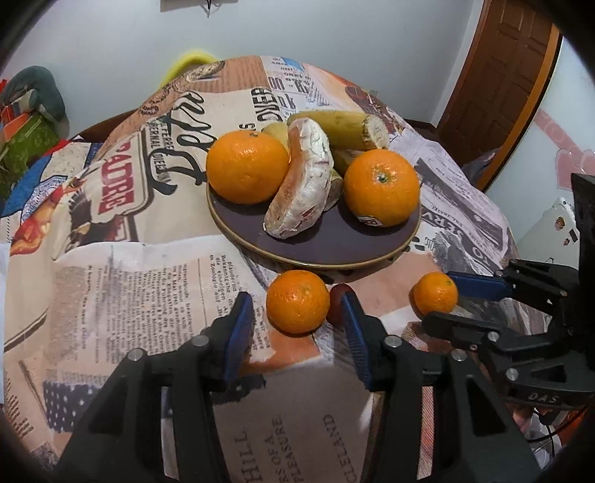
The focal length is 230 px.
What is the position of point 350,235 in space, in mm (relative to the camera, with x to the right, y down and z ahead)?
(40, -3, 175)

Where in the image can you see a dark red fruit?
[337, 301]

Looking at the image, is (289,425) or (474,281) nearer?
(289,425)

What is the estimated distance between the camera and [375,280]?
0.507 feet

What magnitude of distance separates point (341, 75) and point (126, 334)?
1.676 metres

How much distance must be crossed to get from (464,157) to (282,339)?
223.4 centimetres

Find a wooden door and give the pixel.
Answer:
(502, 74)

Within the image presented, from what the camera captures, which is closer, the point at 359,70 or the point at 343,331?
the point at 343,331

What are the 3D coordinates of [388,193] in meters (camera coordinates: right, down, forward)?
(0.063, -0.032, 0.149)

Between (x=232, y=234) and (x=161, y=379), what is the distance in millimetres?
103

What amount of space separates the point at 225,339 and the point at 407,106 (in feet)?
7.145

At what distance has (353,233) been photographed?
0.578 ft

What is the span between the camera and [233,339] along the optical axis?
8.2cm

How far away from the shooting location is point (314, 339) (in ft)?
0.415

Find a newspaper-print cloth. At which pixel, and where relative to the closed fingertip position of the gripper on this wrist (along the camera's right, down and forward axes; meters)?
[130, 279], offset (-0.113, -0.008, -0.008)

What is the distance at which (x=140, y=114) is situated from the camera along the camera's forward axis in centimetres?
34.7

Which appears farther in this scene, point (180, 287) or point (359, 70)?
point (359, 70)

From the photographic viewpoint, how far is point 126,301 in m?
0.113

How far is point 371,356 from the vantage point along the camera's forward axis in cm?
7.2

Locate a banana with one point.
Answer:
[335, 126]

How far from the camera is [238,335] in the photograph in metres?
0.088

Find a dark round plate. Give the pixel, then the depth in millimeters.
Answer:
(335, 242), 169 millimeters
